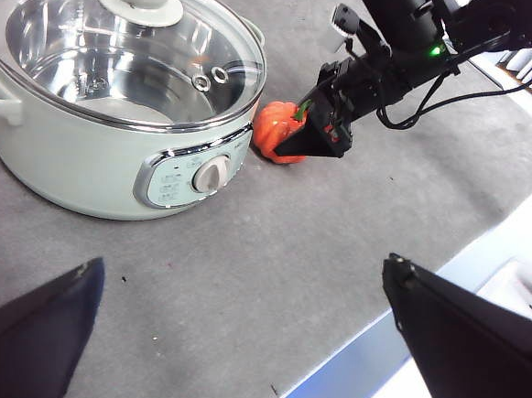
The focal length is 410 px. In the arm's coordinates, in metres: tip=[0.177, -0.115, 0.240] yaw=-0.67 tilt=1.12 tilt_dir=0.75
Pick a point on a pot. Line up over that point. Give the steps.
Pot: at (66, 167)
Going straight down, the gripper lands: below the image
Offset right in the image ≈ -0.101 m
Offset up in the image ≈ 0.168 m
Image right, in the arm's axes = (cos(yaw), sin(yaw)) = (cos(-0.67), sin(-0.67)) = (0.784, -0.621)
Image up, in the arm's axes = (-sin(yaw), cos(yaw)) = (0.621, 0.784)
Move = offset right × image right + offset up × image up = -0.101 × (0.784, -0.621) + 0.168 × (0.621, 0.784) = (0.025, 0.194) m
Goal = tip + move = (0.177, -0.115) + (0.025, 0.194) = (0.202, 0.079) m
Length of the move = √(0.025² + 0.194²) = 0.196 m
Lined up before moving (within 0.02 m)? 0.196 ≥ 0.02, so no
